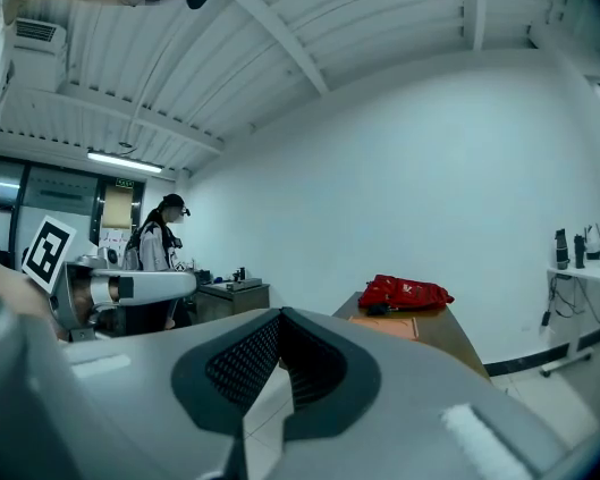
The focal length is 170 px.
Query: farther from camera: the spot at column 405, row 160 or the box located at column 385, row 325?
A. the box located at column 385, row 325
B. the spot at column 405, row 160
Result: B
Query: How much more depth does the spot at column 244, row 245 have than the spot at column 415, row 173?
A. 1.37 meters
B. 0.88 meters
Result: B
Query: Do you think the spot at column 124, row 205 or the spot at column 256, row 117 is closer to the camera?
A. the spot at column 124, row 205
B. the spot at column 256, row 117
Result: B
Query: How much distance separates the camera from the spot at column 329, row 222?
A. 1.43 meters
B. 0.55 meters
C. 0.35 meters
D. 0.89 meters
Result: A
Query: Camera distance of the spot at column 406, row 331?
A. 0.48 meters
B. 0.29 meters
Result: A
